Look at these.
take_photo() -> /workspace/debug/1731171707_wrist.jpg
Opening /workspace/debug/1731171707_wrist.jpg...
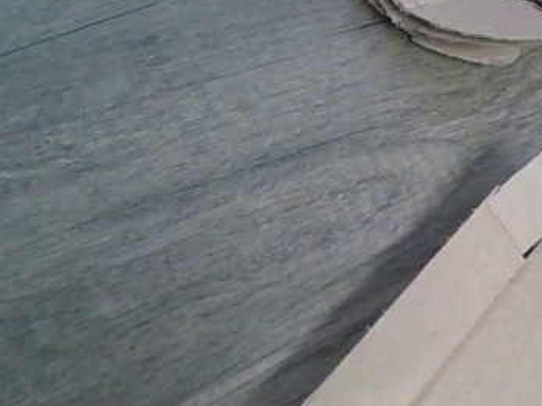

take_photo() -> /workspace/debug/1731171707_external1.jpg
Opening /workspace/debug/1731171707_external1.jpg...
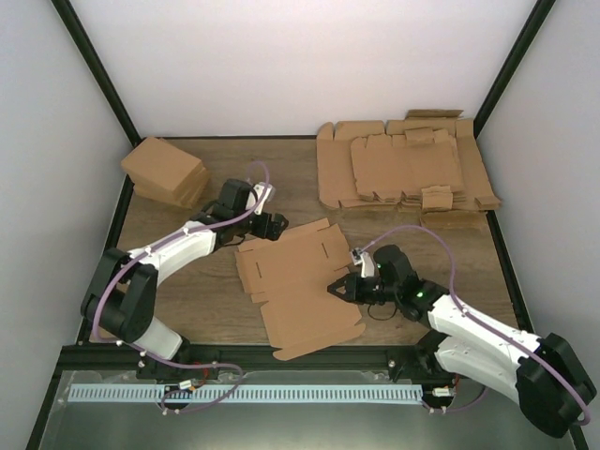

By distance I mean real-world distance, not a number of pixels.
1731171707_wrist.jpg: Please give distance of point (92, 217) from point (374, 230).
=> Somewhere around 9.7 cm.
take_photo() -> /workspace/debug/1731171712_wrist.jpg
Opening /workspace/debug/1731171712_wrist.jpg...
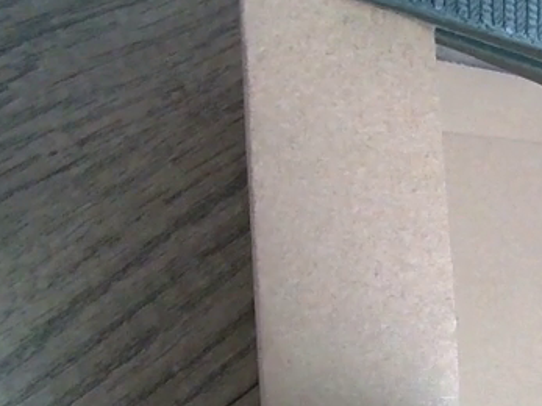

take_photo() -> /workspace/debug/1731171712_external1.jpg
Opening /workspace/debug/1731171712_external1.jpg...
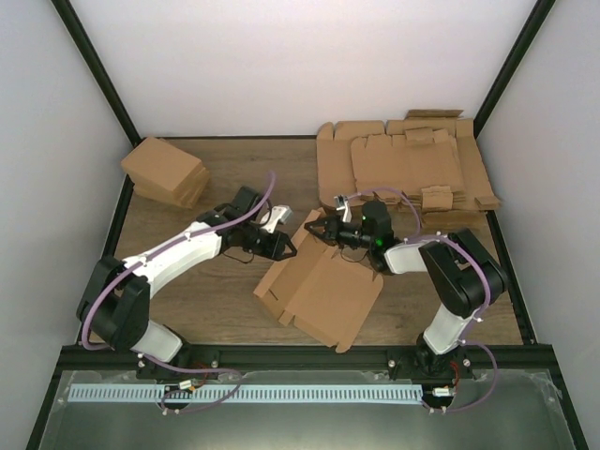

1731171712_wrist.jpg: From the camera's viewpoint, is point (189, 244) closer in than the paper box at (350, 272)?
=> no
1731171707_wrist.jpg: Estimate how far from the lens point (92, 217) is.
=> Depth: 21.3 cm.
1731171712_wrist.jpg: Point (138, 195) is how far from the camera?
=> It's about 19.7 cm away.
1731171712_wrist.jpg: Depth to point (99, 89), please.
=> Roughly 19.5 cm from the viewpoint.
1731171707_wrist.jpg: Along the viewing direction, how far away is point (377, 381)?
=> Roughly 19.9 cm from the viewpoint.
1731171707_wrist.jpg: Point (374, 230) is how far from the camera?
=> I'd say 22.5 cm.
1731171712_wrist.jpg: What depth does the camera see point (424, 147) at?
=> It's about 8.8 cm away.
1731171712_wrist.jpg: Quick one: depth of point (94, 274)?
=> It's about 18.8 cm away.
